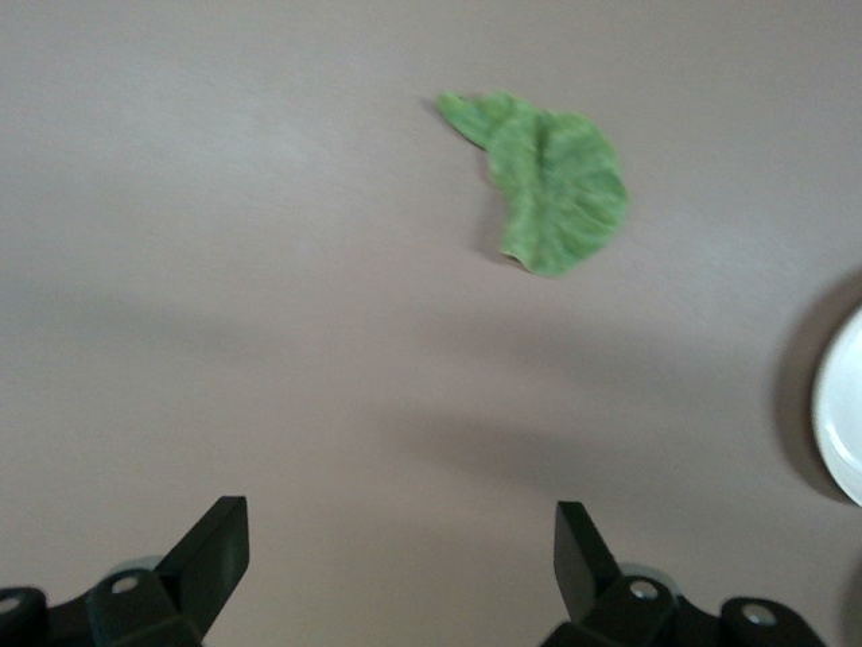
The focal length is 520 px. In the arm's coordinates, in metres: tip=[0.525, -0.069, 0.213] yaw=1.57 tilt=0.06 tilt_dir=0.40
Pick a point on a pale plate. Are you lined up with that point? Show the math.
Pale plate: pixel (837, 407)
Spot straight below the gripper: (413, 371)
Offset right in the image ≈ 0.312 m
Offset up in the image ≈ -0.033 m
Image right, in the arm's axes = (cos(yaw), sin(yaw)) = (cos(1.57), sin(1.57)) = (0.001, 1.000)
Image up, in the arm's axes = (-sin(yaw), cos(yaw)) = (-1.000, 0.001)
Move = offset right × image right + offset up × image up = 0.312 × (0.001, 1.000) + (-0.033) × (-1.000, 0.001) = (0.033, 0.312) m
Goal = tip + move = (0.525, -0.069) + (0.033, 0.312) = (0.558, 0.243) m
Length of the move = √(0.033² + 0.312²) = 0.314 m
Lined up (within 0.02 m)? 0.314 ≥ 0.02, so no
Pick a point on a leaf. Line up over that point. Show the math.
Leaf: pixel (552, 161)
Spot straight below the gripper: (413, 371)
Offset right in the image ≈ 0.096 m
Offset up in the image ≈ 0.144 m
Image right, in the arm's axes = (cos(yaw), sin(yaw)) = (cos(1.57), sin(1.57)) = (0.001, 1.000)
Image up, in the arm's axes = (-sin(yaw), cos(yaw)) = (-1.000, 0.001)
Move = offset right × image right + offset up × image up = 0.096 × (0.001, 1.000) + 0.144 × (-1.000, 0.001) = (-0.144, 0.096) m
Goal = tip + move = (0.525, -0.069) + (-0.144, 0.096) = (0.381, 0.027) m
Length of the move = √((-0.144)² + 0.096²) = 0.173 m
Lined up before the move (within 0.02 m)? 0.173 ≥ 0.02, so no
